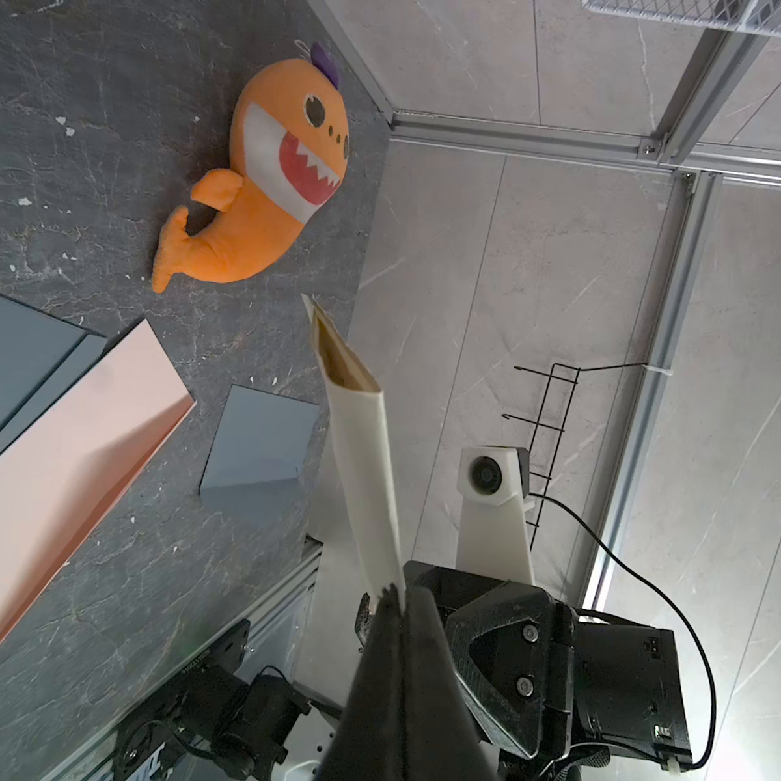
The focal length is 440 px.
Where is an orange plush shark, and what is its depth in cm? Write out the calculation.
Pixel: (254, 190)
Opposite edges: (208, 281), (332, 67)
Apparent span = sqrt((332 - 208)^2 + (281 - 67)^2) = 247 px
Physical span: about 21.2 cm
Distance from the camera = focal length * physical span / apparent span = 440 * 21.2 / 247 = 37.8 cm
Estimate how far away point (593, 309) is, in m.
0.692
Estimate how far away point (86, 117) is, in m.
0.286
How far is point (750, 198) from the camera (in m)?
0.621
